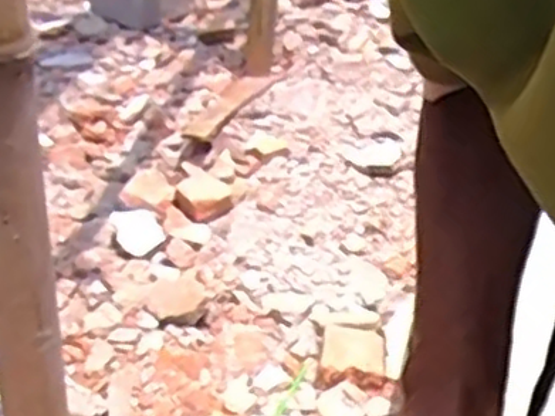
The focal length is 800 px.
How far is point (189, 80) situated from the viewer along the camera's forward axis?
179.9cm

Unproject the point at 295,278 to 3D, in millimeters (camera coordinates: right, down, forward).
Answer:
(25, 109, 1239)

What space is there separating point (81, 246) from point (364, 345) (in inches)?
19.20

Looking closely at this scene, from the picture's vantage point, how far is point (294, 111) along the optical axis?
1.721 m

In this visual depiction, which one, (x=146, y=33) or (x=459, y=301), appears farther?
(x=146, y=33)

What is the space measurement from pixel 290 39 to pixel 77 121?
0.629m

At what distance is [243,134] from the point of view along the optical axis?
1.611 meters

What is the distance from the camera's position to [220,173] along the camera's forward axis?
150.3 centimetres

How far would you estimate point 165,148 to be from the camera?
62.00 inches

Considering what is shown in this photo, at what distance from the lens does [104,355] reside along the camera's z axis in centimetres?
108.2

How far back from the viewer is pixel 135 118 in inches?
64.59

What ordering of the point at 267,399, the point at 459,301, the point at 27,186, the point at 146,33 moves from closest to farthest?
the point at 459,301, the point at 27,186, the point at 267,399, the point at 146,33

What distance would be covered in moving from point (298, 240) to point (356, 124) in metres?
0.410

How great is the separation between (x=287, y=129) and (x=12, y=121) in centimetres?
115.0

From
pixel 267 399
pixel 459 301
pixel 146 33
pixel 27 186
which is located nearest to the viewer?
pixel 459 301

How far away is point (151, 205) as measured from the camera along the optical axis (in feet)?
4.581

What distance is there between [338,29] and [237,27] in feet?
0.807

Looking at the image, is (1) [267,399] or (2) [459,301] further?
(1) [267,399]

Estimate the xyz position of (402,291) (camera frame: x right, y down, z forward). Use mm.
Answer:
(176, 123, 1201)

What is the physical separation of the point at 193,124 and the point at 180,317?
1.784 ft

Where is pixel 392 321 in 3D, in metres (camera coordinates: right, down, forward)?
(0.155, 0.159, 1.143)

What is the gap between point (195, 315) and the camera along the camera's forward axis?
1151mm
